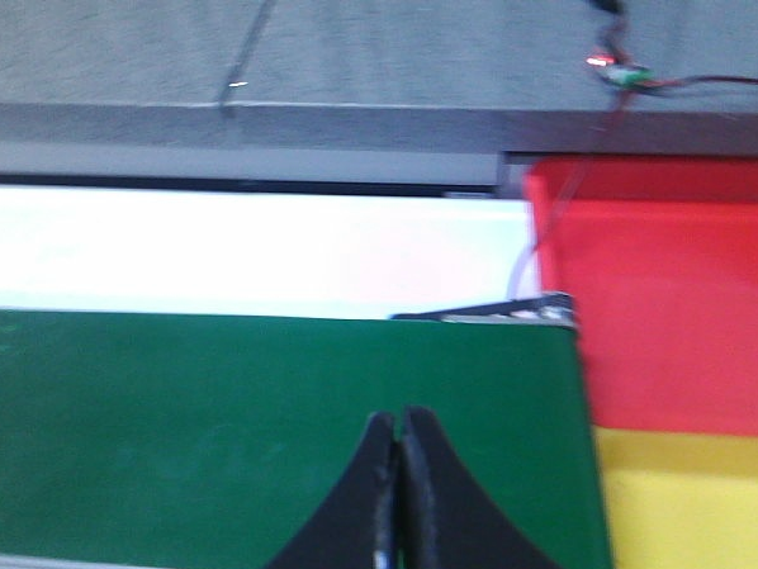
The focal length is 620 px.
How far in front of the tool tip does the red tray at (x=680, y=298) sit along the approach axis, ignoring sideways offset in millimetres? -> Around 337 mm
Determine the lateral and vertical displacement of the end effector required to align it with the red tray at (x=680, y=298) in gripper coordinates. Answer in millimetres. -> Right 205 mm, then down 99 mm
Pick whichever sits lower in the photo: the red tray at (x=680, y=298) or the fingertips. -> The fingertips
